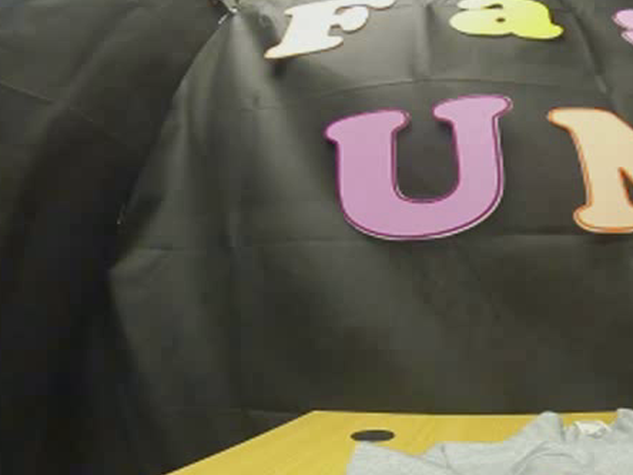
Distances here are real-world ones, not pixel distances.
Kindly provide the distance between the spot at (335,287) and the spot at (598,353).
About 0.423 m.

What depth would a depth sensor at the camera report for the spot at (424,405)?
About 0.627 m.

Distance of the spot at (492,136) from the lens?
About 0.695 m.

